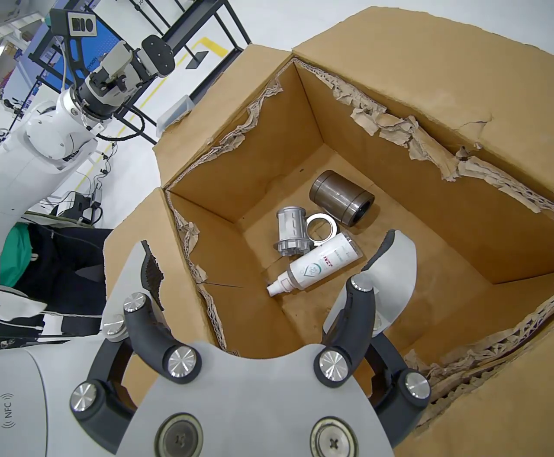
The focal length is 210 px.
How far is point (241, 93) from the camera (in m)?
0.258
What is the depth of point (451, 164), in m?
0.129
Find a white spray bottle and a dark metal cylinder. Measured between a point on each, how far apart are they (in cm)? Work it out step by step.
White spray bottle: pixel (323, 264), depth ≈ 27.0 cm
Dark metal cylinder: pixel (342, 197), depth ≈ 27.0 cm
Gap across the image ≈ 9.0 cm
Depth gap = 27.0 - 27.0 = 0.0 cm
Total distance = √(gap across the image² + depth gap²) = √(9.0² + 0.0²) = 9.0 cm
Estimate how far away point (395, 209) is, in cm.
27.1
